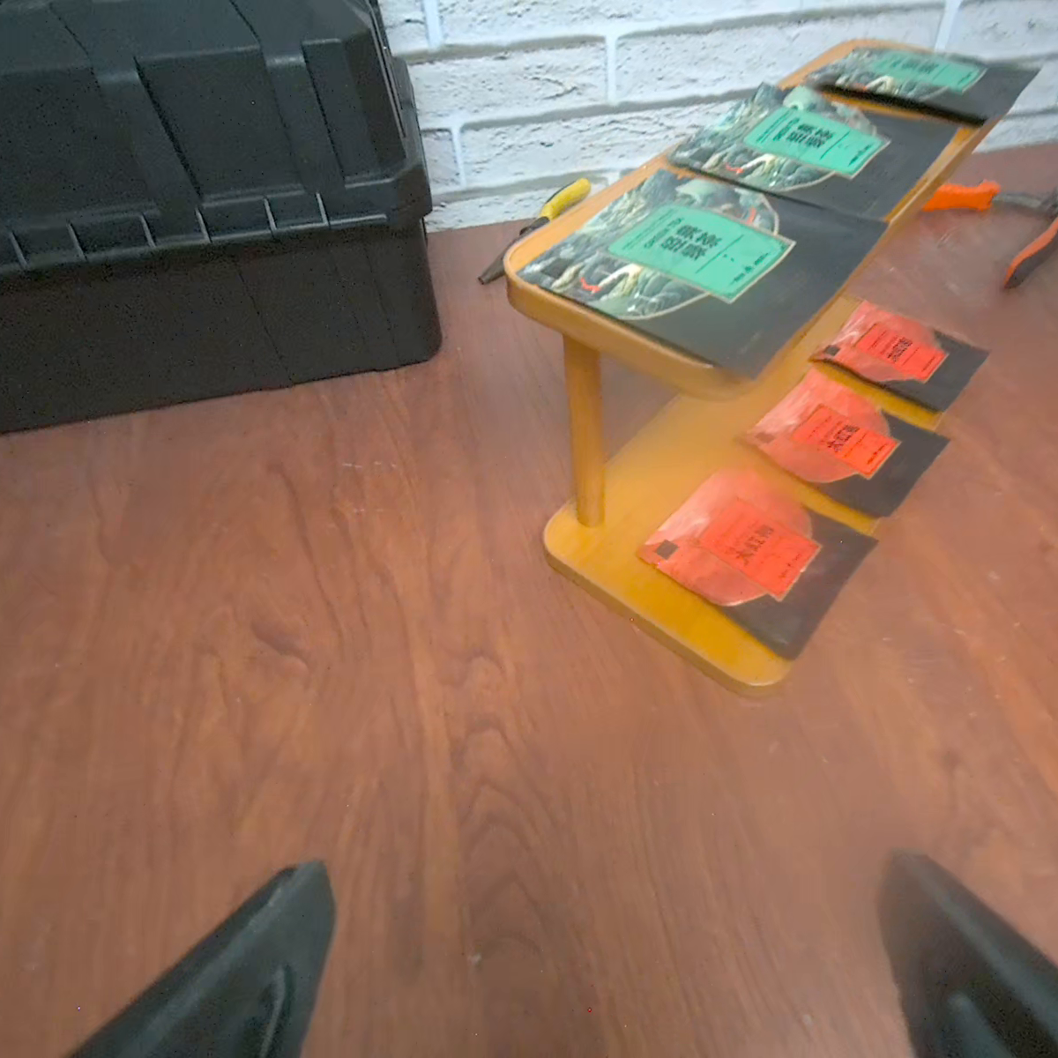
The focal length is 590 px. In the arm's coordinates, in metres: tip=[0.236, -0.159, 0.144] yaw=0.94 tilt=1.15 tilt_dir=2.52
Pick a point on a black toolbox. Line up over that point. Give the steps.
Black toolbox: at (103, 204)
Spot straight below the gripper: (625, 974)
Error right in the picture ≈ -0.251 m
Error up in the picture ≈ 0.289 m
Picture right, in the arm's axes = (cos(yaw), sin(yaw)) = (cos(0.94), sin(0.94)) = (0.590, 0.808)
Picture up, in the arm's axes = (-sin(yaw), cos(yaw)) = (-0.808, 0.590)
Move = error right * picture right + error up * picture up = -0.251 * (0.590, 0.808) + 0.289 * (-0.808, 0.590) = (-0.382, -0.032) m
Goal = tip + move = (0.236, -0.159) + (-0.382, -0.032) = (-0.146, -0.191) m
Distance to move = sqrt((-0.382)^2 + (-0.032)^2) = 0.383 m
Already lined up (within 0.02 m)? 0.383 >= 0.02, so no
